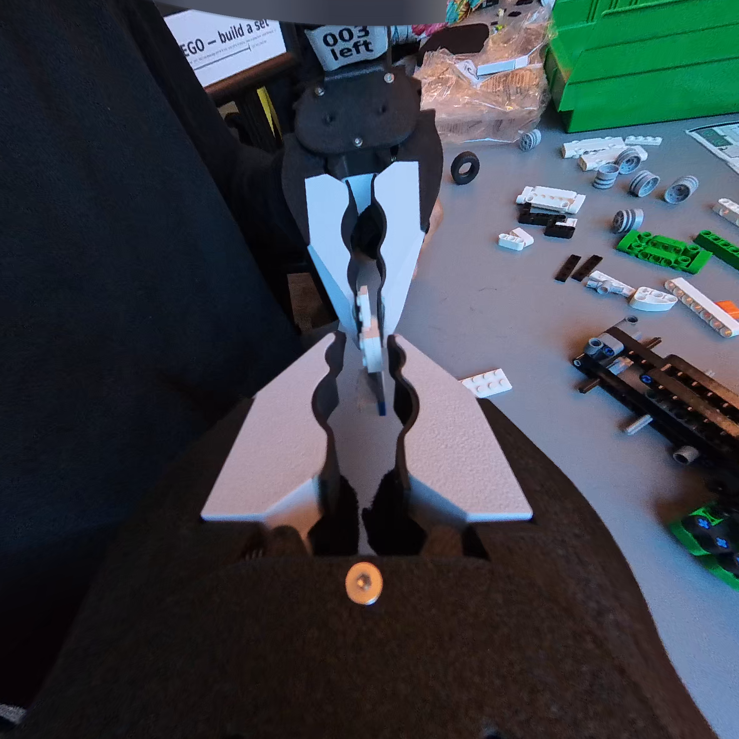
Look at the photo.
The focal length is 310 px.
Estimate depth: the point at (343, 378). 243 millimeters
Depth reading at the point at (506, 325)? 242 millimeters
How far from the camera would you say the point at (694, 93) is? 326 millimeters
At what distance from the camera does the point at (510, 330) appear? 239 millimeters
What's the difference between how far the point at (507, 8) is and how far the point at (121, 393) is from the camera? 569 millimeters
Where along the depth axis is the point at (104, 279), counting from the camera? 165 millimeters
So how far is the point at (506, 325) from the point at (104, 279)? 260 millimeters
